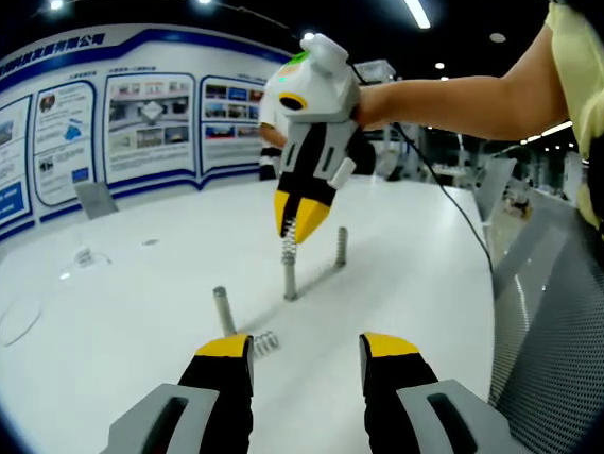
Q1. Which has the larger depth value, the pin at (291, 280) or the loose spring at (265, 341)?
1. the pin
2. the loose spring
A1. 1

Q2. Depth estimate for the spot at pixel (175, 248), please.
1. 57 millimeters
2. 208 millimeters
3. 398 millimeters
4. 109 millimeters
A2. 3

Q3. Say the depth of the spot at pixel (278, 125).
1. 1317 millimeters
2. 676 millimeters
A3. 1

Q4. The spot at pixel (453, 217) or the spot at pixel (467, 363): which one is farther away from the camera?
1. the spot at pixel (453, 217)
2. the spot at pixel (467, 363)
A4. 1

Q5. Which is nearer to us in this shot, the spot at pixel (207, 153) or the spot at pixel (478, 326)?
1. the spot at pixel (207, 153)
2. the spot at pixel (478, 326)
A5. 2

